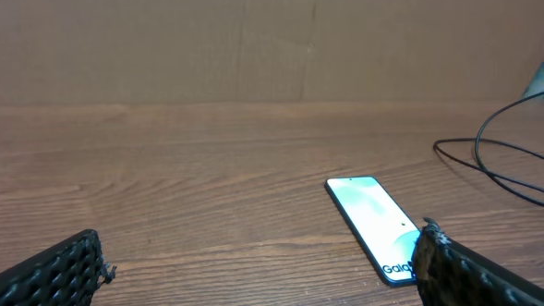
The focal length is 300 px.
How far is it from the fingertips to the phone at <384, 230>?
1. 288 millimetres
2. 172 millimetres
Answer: 1.
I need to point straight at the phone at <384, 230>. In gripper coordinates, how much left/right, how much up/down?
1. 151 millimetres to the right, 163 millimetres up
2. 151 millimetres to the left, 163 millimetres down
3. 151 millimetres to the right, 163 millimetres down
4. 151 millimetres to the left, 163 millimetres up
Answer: 3.
